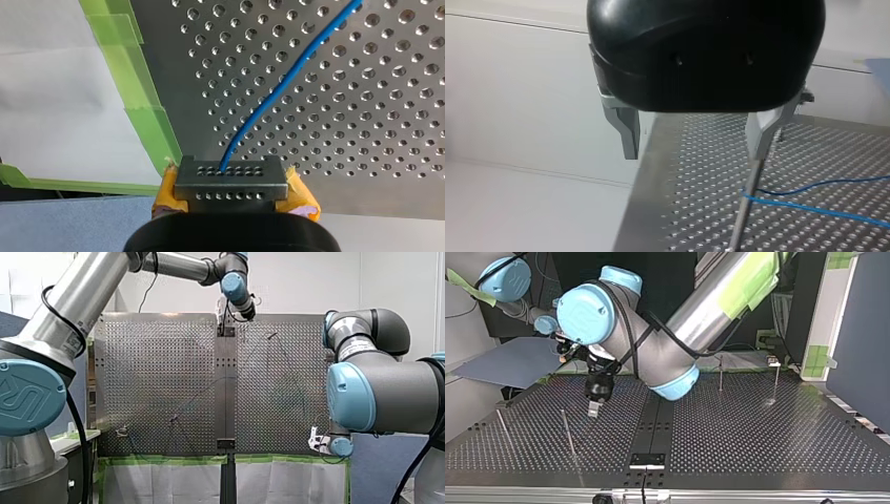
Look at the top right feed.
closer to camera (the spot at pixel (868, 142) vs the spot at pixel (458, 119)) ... the spot at pixel (868, 142)
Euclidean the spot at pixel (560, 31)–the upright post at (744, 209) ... 109 cm
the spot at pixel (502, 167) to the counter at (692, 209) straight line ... 140 cm
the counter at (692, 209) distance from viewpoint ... 42 cm
